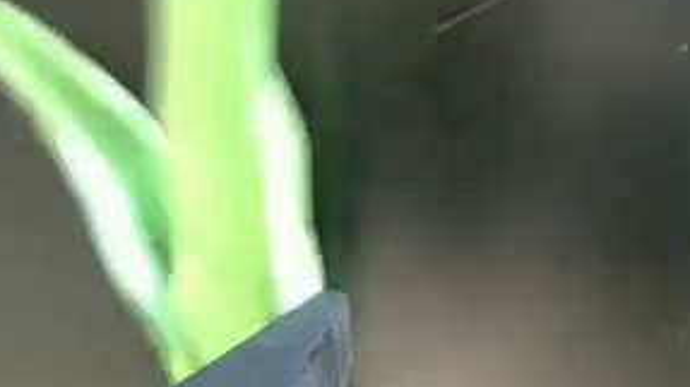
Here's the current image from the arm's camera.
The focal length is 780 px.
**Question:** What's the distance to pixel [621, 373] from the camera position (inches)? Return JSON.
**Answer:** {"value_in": 5.2}

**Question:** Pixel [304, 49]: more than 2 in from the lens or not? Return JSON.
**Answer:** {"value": true}

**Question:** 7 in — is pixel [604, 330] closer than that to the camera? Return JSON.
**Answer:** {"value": true}

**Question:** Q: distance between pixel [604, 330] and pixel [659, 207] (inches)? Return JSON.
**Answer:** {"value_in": 0.9}

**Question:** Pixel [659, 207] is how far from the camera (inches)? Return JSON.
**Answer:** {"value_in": 4.9}

